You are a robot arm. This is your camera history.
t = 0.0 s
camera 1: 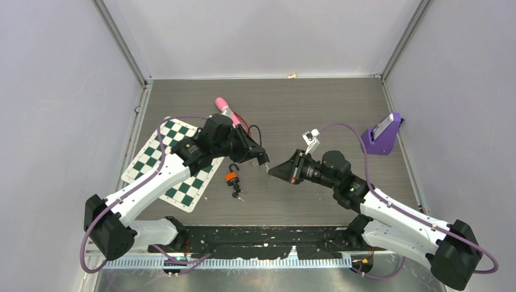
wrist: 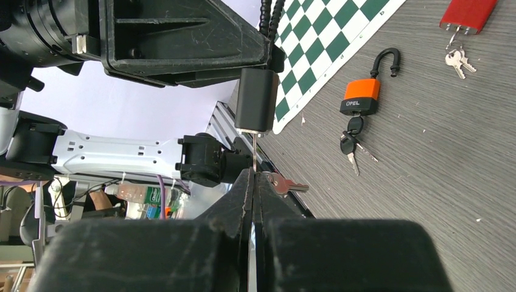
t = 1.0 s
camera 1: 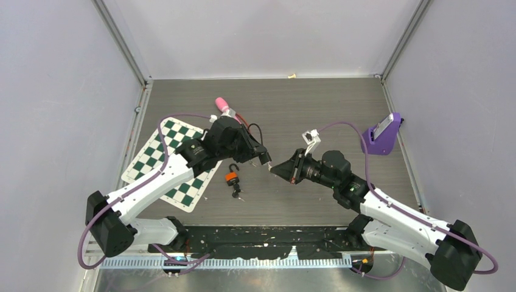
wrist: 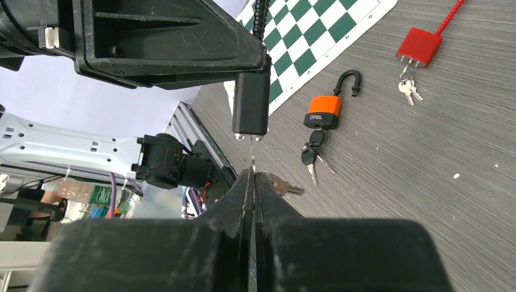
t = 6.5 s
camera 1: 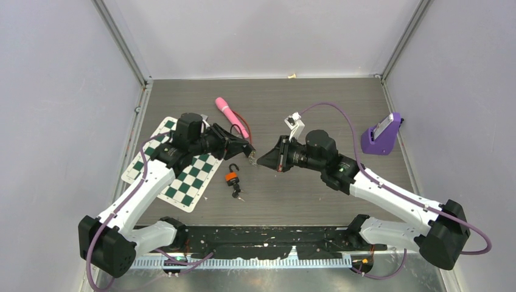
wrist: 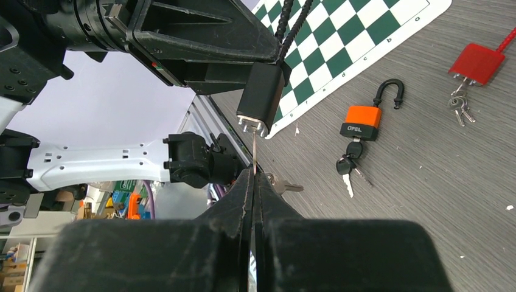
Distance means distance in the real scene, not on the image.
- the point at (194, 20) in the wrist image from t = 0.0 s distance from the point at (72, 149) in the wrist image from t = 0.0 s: 392 millimeters
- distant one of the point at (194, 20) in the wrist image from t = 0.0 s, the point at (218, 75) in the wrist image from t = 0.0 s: the point at (218, 75) in the wrist image from t = 0.0 s
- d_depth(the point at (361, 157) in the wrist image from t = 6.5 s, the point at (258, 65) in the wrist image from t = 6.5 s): 212 millimeters
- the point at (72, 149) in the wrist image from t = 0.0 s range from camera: 414 millimeters
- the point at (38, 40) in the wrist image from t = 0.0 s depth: 177 millimeters
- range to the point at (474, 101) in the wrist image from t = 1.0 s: 245 millimeters
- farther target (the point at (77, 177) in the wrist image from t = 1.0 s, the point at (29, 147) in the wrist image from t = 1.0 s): the point at (77, 177) in the wrist image from t = 1.0 s
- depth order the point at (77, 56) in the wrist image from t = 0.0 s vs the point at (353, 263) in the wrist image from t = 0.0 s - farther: the point at (77, 56) in the wrist image from t = 0.0 s
